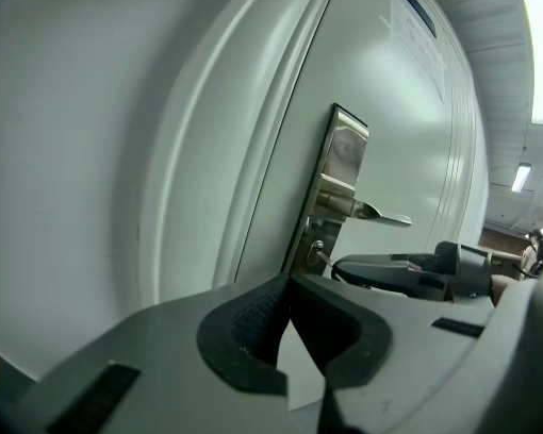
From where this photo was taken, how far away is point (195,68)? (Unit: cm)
Its depth is about 9.8 cm.

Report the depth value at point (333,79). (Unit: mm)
That's 160 mm.

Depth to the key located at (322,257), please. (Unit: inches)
It's about 8.8 in away.

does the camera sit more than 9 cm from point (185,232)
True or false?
true

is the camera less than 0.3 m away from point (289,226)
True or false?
true

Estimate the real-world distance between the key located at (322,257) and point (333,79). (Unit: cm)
25.4 cm or so.

